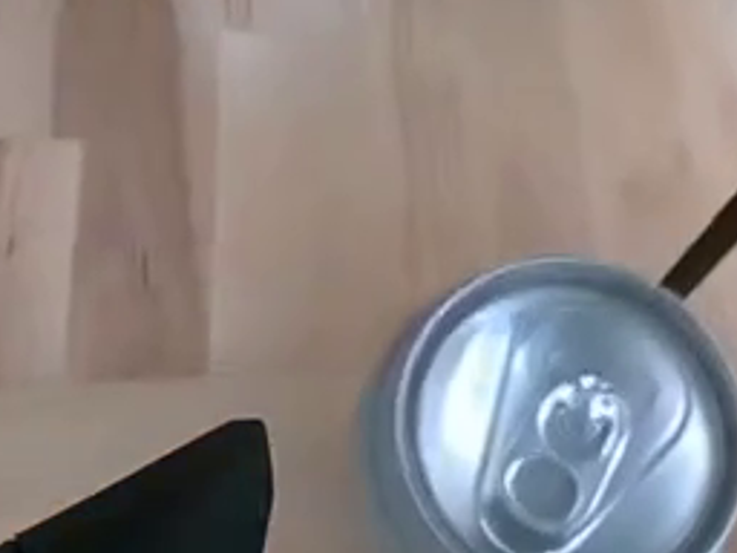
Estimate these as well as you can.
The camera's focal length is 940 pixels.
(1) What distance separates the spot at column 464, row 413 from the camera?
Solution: 5.4 in.
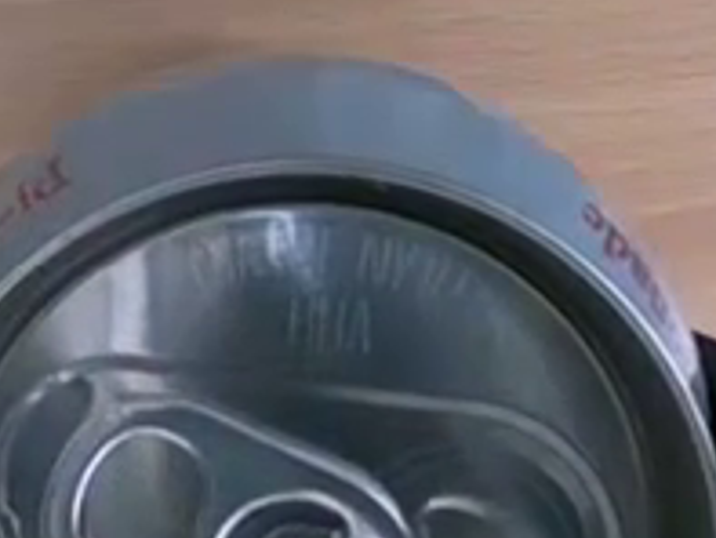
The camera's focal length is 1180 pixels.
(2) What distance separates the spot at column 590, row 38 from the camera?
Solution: 8.1 in.
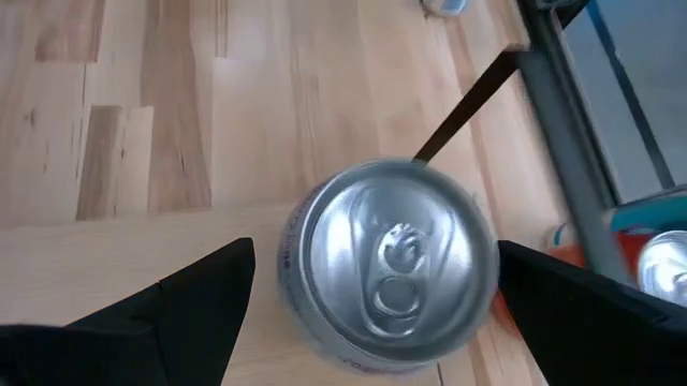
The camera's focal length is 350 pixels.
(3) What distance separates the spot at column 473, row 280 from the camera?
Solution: 3.7 in.
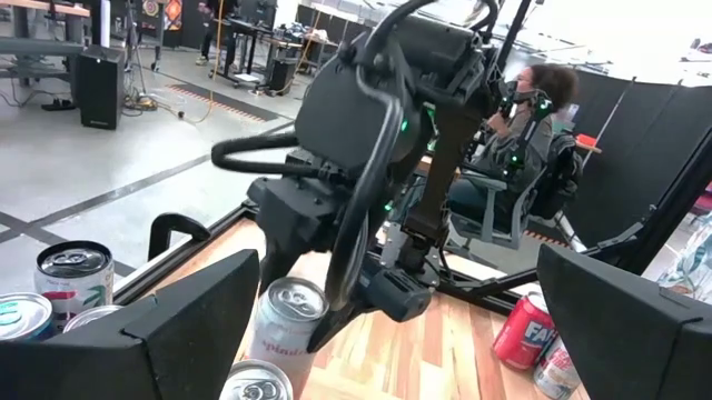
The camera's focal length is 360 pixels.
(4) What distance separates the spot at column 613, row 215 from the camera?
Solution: 130.4 in.
